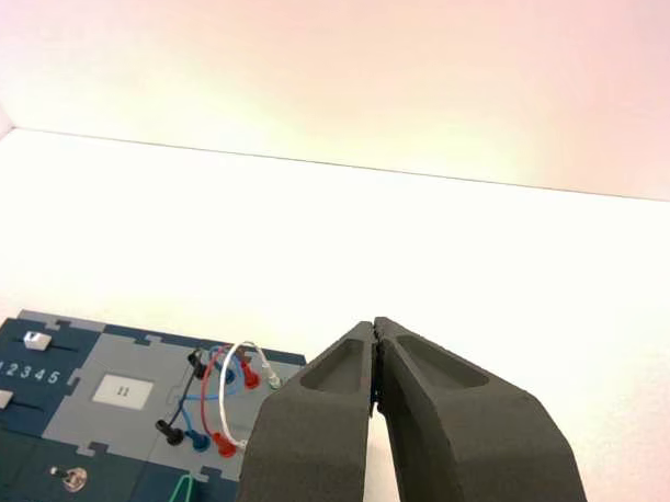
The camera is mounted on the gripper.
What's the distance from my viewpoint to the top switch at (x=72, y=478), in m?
0.363 m.
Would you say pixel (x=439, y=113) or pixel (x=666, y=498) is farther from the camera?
Pixel (x=439, y=113), by depth.
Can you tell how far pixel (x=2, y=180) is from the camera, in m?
Close to 0.766 m.
